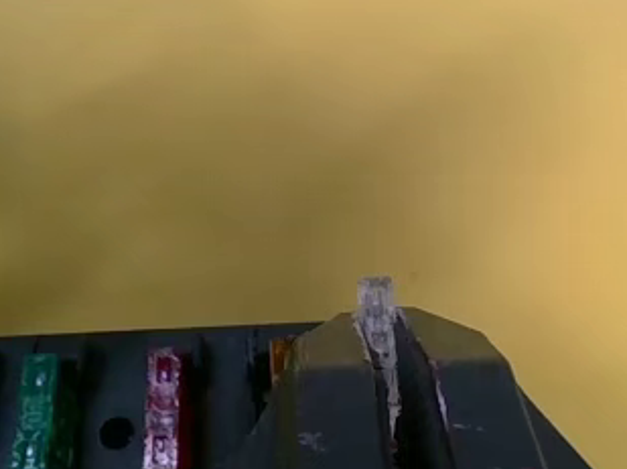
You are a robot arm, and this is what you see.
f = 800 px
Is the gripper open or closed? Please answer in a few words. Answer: Closed on a pale piece
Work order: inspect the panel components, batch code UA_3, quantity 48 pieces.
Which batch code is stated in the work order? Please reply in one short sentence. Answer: The batch code stated is UA_3.
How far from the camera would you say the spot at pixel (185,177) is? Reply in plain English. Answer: From the viewpoint of this photo, the spot at pixel (185,177) is 17.9 centimeters away.
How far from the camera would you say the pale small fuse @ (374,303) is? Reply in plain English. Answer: In this image, the depth of the pale small fuse @ (374,303) is roughly 10.2 centimeters.
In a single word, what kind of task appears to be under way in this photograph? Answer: Assembly
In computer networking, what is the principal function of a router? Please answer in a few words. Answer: Forwarding data between networks
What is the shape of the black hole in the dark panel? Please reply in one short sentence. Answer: The hole is round.
